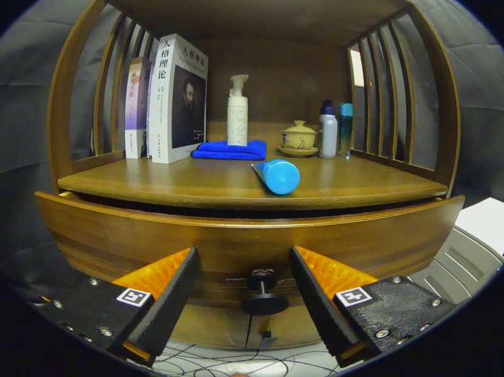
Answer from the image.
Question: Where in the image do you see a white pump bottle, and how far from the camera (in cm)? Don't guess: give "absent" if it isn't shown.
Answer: (x=238, y=112), 39.4 centimetres

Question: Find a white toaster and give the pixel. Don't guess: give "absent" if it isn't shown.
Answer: absent

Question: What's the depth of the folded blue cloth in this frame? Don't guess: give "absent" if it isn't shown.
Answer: Roughly 36.7 centimetres

